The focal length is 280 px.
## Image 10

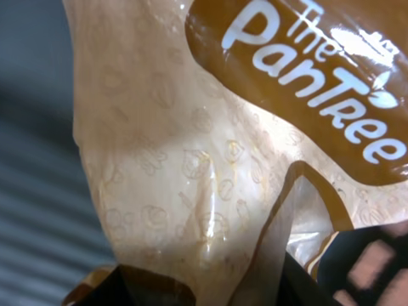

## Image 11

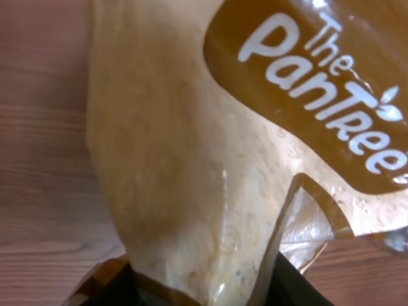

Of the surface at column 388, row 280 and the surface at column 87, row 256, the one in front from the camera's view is the surface at column 87, row 256.
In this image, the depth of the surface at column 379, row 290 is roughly 43.1 centimetres.
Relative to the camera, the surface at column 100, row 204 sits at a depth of 34.0 centimetres.
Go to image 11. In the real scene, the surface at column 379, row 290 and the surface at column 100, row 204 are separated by 44.7 centimetres, point to point.
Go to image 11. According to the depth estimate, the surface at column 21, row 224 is 33.1 centimetres from the camera.
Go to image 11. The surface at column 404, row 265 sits 43.0 centimetres from the camera.
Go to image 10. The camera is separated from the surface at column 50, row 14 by 14.5 centimetres.
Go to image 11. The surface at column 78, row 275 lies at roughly 35.4 centimetres from the camera.
